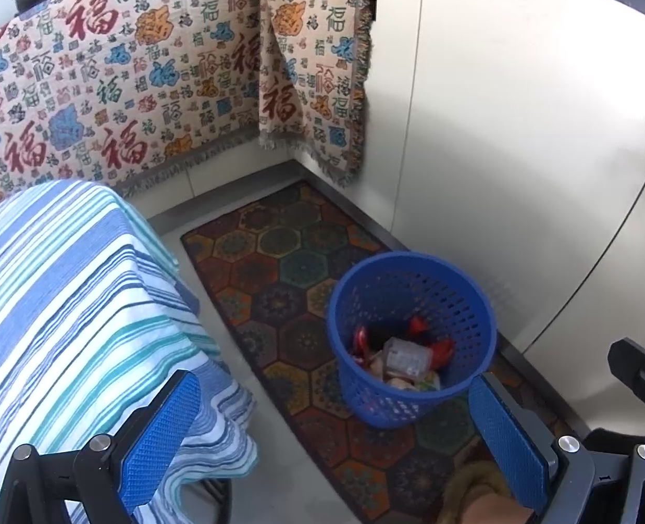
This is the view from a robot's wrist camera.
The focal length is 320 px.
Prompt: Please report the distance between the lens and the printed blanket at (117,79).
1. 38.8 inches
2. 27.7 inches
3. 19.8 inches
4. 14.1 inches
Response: 3

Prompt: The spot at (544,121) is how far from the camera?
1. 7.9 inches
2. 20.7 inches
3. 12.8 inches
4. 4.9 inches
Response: 3

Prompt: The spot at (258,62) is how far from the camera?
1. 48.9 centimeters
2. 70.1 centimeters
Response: 2

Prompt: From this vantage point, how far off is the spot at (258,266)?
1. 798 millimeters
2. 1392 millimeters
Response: 1

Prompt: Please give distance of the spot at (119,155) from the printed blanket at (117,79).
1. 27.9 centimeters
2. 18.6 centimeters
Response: 2

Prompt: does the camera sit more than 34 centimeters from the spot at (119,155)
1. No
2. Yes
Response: 2

